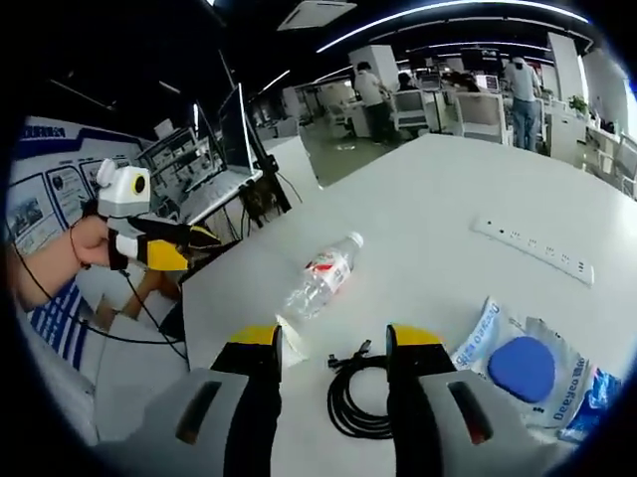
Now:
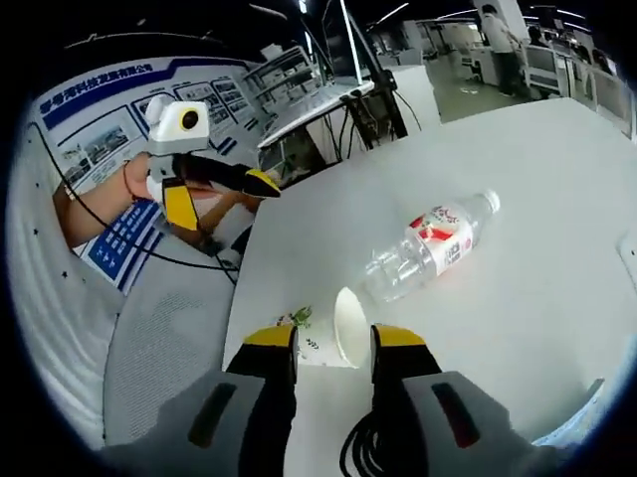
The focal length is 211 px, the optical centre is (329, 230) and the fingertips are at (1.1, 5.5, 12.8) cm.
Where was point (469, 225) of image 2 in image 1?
[342, 257]
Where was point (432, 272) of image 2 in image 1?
[329, 294]
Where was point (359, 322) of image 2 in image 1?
[295, 336]
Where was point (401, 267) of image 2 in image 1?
[308, 293]
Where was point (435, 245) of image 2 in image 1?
[324, 274]
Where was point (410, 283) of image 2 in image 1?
[317, 302]
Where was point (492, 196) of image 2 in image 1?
[356, 236]
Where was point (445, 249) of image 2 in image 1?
[332, 275]
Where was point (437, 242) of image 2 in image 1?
[324, 272]
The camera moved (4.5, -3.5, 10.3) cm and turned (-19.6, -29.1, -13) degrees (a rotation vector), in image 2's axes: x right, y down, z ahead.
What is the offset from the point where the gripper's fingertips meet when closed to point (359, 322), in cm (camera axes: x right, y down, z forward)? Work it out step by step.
Same point in image 1: (295, 336)
Lens distortion: too large to triangulate
Estimated depth ≈ 19.3 cm
Right of the camera ≈ 3.0 cm
Down from the camera ≈ 9.1 cm
Offset = (right, down, depth) − fingertips = (3.0, 9.1, 19.3) − (1.1, 5.5, 12.8) = (1.9, 3.6, 6.5) cm
Between the fingers? no
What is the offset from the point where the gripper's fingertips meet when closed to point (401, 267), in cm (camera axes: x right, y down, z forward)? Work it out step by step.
Same point in image 1: (308, 293)
Lens distortion: small
Corrected for the turn = (308, 293) rotated by (19.6, 29.1, 13) degrees = (413, 226)
Shift in y = 226 − 267 = -41 px
Pixels from centre = 226 − 230 = -4 px
Depth = (focal length × move down − pixels from centre × move ahead) / shift = (211 × (-3.5) − (-4) × 10.3) / (-41) = (-738.5 − (-41.2)) / (-41) = -697.3 / (-41) = 17.0 cm
Right of the camera ≈ 6.1 cm
Down from the camera ≈ 3.2 cm
Offset = (right, down, depth) − fingertips = (6.1, 3.2, 17.0) − (1.1, 5.5, 12.8) = (5.0, -2.3, 4.2) cm
Between the fingers? no
